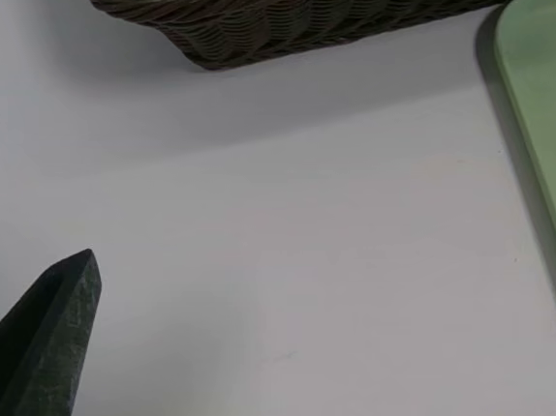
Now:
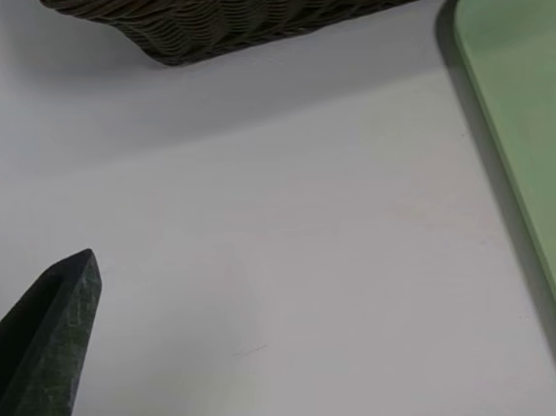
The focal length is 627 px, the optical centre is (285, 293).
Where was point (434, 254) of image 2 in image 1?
[467, 269]
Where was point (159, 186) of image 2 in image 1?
[194, 189]
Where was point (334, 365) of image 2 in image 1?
[364, 375]
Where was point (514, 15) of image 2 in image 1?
[555, 33]
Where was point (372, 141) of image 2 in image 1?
[408, 153]
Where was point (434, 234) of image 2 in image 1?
[468, 248]
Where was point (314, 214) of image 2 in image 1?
[348, 223]
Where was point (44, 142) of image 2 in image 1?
[81, 141]
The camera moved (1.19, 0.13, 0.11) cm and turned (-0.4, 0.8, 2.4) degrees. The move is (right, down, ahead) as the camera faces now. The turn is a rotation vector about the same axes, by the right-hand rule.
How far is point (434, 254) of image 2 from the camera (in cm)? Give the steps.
In image 1: (467, 269)
Lens distortion: small
With the camera's turn undone = (467, 269) rotated by (0.4, -0.8, -2.4) degrees = (456, 257)
Parallax in x = 456 - 434 = 22 px
Pixels from centre = 456 - 285 = 171 px
Depth = (focal length * move right - pixels from centre * move ahead) / parallax = (627 * 1.19 - 171 * 0.11) / 22 = (746.13 - 18.81) / 22 = 727.32 / 22 = 33.1 cm
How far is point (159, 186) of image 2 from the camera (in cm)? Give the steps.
In image 1: (194, 189)
Lens distortion: small
With the camera's turn undone = (194, 189) rotated by (0.4, -0.8, -2.4) degrees = (181, 188)
Parallax in x = 181 - 159 = 22 px
Pixels from centre = 181 - 285 = -104 px
Depth = (focal length * move right - pixels from centre * move ahead) / parallax = (627 * 1.19 - (-104) * 0.11) / 22 = (746.13 - (-11.44)) / 22 = 757.57 / 22 = 34.4 cm
